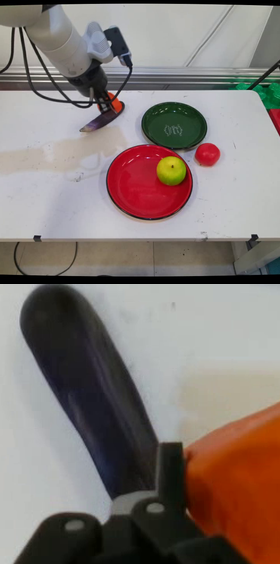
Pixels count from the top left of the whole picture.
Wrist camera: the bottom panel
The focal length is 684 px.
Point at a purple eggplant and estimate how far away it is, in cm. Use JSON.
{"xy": [85, 385], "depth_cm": 37.1}
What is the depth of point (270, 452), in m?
0.17
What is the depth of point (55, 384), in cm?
37.8
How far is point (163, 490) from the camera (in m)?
0.15
